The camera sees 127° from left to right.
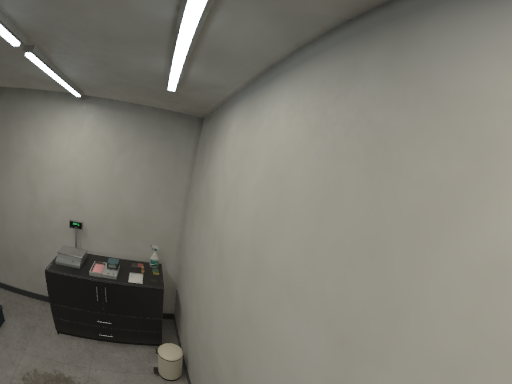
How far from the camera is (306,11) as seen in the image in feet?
1.87

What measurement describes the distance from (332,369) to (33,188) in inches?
124.24

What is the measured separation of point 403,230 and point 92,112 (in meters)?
2.85

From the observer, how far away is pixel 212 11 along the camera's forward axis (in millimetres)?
641

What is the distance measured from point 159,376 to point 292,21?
2.90m

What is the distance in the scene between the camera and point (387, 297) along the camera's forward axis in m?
0.37

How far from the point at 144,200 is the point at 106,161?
63.4cm

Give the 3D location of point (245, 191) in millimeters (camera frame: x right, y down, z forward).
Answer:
(-50, -2, 1099)

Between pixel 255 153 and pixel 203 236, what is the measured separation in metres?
0.92

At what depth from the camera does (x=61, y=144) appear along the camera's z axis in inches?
75.76

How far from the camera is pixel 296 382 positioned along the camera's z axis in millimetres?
526

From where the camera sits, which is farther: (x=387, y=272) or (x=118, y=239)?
(x=118, y=239)

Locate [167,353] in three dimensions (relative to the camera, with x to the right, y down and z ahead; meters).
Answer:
(-0.831, 1.516, 1.693)

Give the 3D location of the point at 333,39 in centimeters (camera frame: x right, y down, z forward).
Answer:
(26.0, -51.3, 63.1)

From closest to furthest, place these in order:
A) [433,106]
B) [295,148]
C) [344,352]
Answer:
[433,106] < [344,352] < [295,148]

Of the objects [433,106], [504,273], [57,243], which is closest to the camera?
[504,273]

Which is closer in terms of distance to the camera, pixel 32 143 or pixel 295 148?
pixel 295 148

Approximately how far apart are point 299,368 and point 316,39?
43.72 inches

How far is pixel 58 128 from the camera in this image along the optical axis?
6.158 feet

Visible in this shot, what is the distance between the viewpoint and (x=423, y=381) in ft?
0.77

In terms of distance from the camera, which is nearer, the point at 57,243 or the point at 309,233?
the point at 309,233

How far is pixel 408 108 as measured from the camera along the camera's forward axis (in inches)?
15.27

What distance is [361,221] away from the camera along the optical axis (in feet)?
1.56
